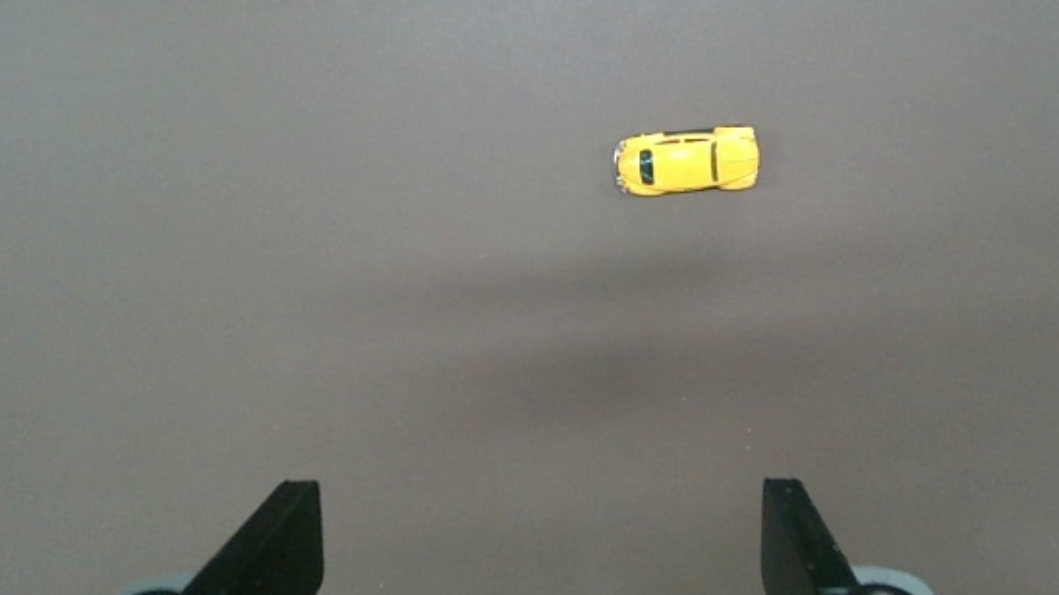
The camera is separated from the car by 55.5cm.
The span of the car from edge to edge is 4.3cm.
The longest side of the car is approximately 10.7cm.
